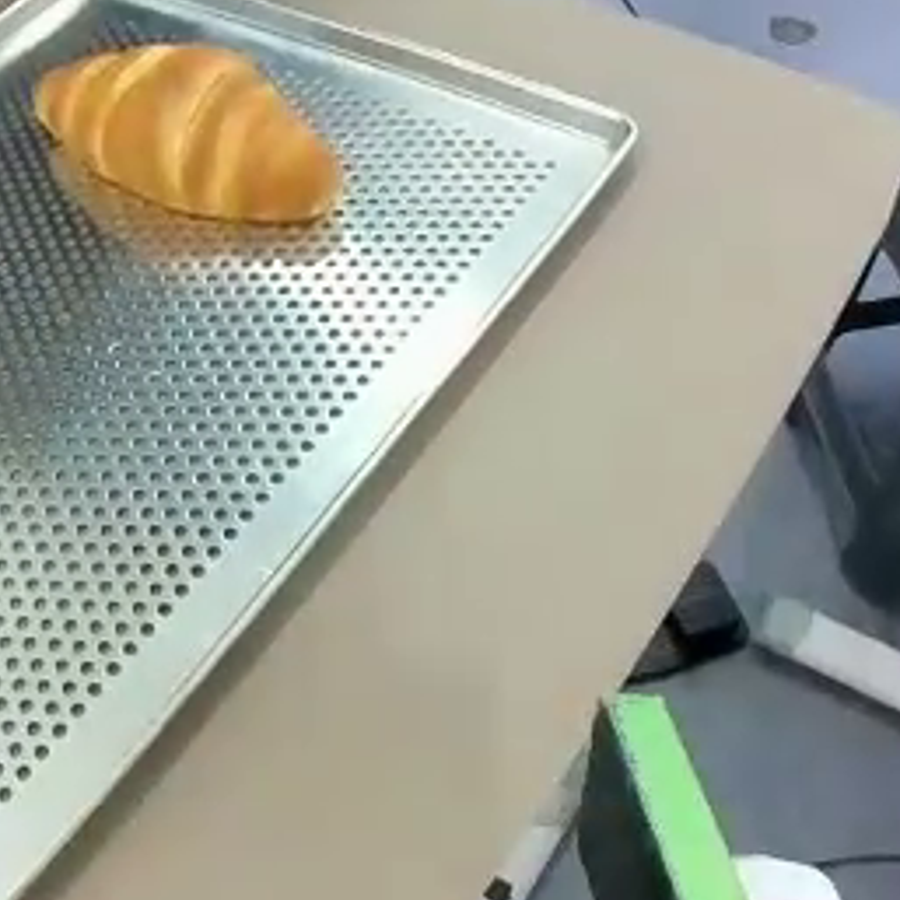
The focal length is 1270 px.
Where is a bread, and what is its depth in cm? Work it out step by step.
Pixel: (183, 127)
Endpoints: (177, 208), (204, 46)
Apparent size = sqrt((204 - 177)**2 + (208 - 46)**2) = 164 px
Real size ~ 6.5 cm
Depth = focal length * real size / apparent size = 1270 * 6.5 / 164 = 50.3 cm
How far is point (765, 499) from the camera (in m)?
1.359
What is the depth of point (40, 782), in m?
0.347
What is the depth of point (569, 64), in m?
0.527
